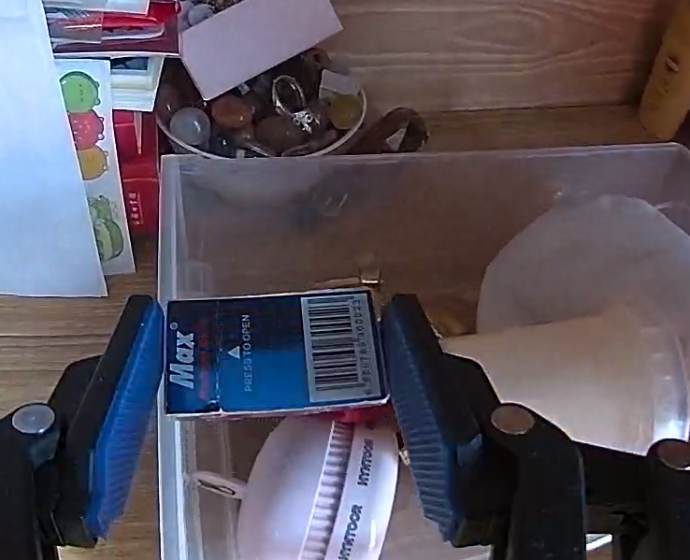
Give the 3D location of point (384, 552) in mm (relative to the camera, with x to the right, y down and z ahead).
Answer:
(17, 101, 195)

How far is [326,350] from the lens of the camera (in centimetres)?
11.9

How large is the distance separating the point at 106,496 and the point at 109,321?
183 mm

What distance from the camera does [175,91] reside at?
0.809 feet

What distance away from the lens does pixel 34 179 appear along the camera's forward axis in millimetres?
193

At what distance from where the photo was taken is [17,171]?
0.188m

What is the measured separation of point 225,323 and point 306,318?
0.67 inches

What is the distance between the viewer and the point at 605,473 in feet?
0.256

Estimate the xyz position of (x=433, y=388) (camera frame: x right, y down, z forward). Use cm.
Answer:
(1.4, 1.8, 9.2)

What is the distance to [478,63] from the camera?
35.7 centimetres

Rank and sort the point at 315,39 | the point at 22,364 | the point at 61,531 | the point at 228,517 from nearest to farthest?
the point at 61,531, the point at 228,517, the point at 22,364, the point at 315,39

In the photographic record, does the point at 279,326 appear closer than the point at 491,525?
No

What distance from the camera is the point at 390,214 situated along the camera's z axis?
0.246 m

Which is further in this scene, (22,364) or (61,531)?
(22,364)

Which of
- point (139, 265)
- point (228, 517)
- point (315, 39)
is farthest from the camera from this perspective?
point (139, 265)

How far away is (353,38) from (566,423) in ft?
0.858

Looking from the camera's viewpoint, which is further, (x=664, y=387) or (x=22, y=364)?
(x=22, y=364)

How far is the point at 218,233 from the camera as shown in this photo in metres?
0.235

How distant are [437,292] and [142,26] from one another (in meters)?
0.175

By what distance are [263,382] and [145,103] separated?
14.2cm

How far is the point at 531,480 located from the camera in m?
0.072

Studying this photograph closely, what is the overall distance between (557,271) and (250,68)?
0.512ft

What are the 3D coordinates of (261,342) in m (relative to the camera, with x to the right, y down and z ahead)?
(-0.017, 0.013, 0.120)
